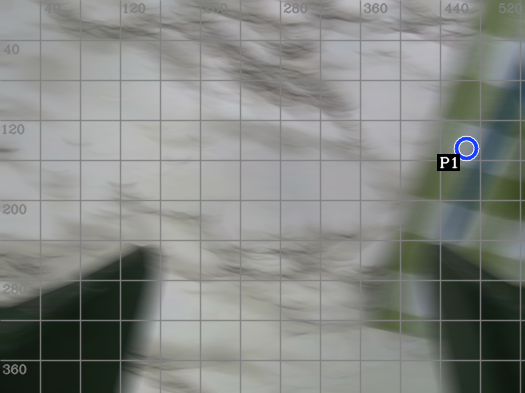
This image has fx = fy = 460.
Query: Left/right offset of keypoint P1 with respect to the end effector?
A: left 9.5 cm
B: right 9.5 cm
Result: B
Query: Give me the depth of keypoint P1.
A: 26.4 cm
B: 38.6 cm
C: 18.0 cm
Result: A
